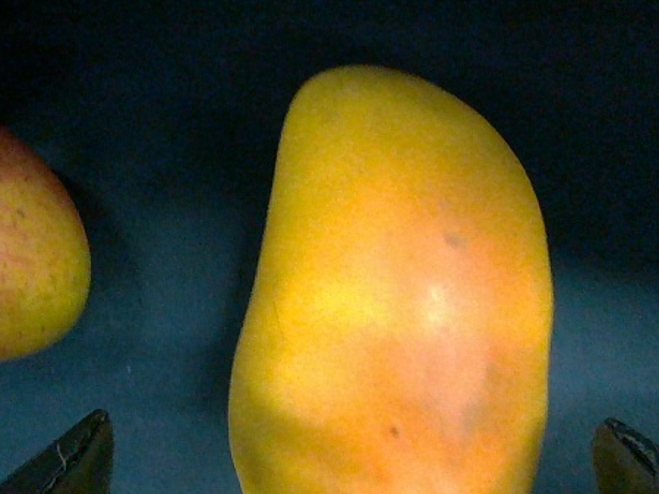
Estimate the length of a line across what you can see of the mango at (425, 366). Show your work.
True size ≈ 5.8 cm
Edges: (242, 329), (546, 392)
Size in pixels = √((546 - 242)² + (392 - 329)²) = 310 px
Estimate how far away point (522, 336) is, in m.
0.10
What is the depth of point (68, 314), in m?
0.12
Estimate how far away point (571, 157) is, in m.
0.16
